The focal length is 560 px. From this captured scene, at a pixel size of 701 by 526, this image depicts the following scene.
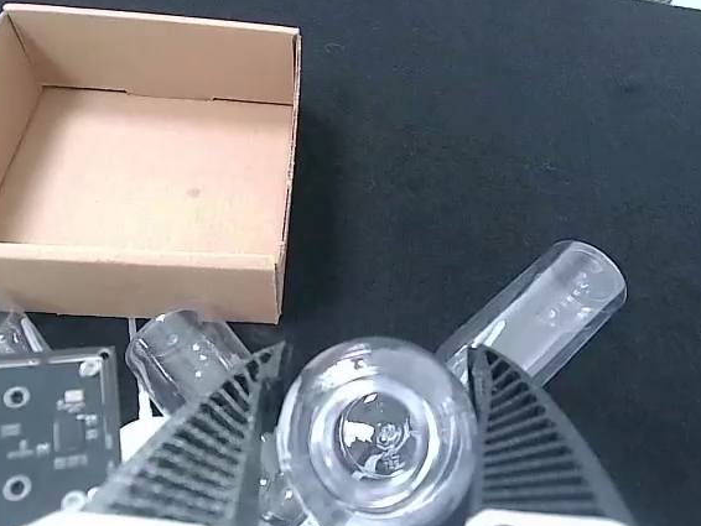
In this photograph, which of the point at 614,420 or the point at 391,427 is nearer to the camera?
the point at 391,427

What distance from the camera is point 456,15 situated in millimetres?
388

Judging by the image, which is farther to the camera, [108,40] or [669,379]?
[108,40]

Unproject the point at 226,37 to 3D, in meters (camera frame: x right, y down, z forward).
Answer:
(-0.068, -0.123, 0.309)

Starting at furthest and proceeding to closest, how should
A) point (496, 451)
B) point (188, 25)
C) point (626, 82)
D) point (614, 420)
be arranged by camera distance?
point (626, 82) > point (188, 25) > point (614, 420) > point (496, 451)

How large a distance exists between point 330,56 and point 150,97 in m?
0.113

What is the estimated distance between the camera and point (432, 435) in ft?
0.345

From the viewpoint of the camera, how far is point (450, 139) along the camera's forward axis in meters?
0.331

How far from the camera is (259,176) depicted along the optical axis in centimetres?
31.2

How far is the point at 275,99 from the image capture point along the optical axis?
34.1 cm

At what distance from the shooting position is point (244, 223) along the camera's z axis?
0.970 ft

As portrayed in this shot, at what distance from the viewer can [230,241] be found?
0.290m

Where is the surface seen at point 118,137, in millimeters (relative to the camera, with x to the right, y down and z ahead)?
(-131, -70, 320)

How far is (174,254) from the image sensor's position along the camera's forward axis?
0.229 m

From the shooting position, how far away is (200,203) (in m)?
0.301

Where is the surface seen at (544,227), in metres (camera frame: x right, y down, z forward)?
(0.104, -0.019, 0.303)

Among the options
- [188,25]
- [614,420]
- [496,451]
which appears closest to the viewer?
[496,451]

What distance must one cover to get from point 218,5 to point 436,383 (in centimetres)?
35.1

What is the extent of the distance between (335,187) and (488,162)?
90 mm

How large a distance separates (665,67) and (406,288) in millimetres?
245

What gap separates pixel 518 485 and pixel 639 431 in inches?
7.87

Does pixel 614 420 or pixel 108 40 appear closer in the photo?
pixel 614 420

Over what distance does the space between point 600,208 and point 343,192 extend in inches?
5.57
